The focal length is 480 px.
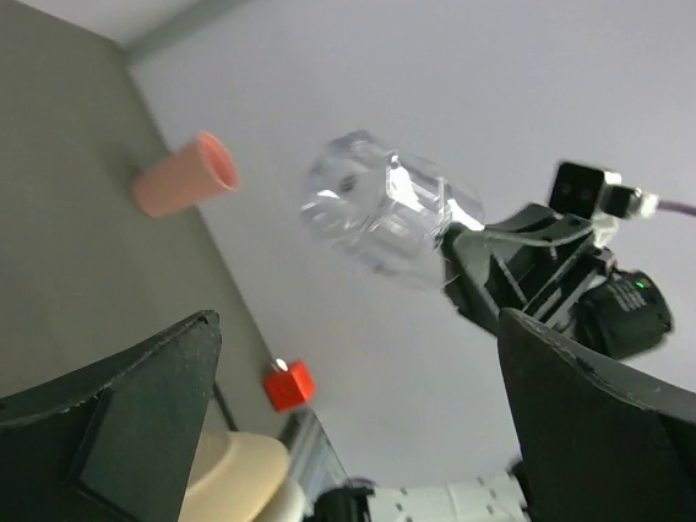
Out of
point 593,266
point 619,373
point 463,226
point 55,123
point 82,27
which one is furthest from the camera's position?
point 82,27

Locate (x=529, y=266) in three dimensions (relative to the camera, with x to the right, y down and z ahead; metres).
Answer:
(0.125, 0.004, 0.327)

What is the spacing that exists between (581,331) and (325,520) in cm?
38.8

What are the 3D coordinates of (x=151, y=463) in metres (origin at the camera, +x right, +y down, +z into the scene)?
(-0.042, 0.044, 0.102)

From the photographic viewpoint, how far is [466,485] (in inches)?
24.22

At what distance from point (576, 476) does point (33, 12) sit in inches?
31.30

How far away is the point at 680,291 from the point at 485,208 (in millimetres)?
345

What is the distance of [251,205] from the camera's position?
2.776ft

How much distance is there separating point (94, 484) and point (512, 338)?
104mm

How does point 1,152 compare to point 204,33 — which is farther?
point 204,33

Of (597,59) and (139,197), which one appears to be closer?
(139,197)

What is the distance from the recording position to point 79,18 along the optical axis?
0.701 m

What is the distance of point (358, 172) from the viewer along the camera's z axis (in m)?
0.267

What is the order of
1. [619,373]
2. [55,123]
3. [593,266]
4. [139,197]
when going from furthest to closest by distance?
[139,197]
[55,123]
[593,266]
[619,373]

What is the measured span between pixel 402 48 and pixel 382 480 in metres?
0.777

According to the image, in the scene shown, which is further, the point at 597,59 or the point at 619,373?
the point at 597,59

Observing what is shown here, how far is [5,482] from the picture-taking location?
62 millimetres

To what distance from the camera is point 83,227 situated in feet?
1.820

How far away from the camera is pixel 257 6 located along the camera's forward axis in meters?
0.786

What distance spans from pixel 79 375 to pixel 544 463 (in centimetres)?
10.3

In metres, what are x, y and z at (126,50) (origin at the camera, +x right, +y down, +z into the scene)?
(-0.382, -0.363, 0.822)

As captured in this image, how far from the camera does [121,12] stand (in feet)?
2.407

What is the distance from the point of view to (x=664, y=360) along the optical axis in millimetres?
795
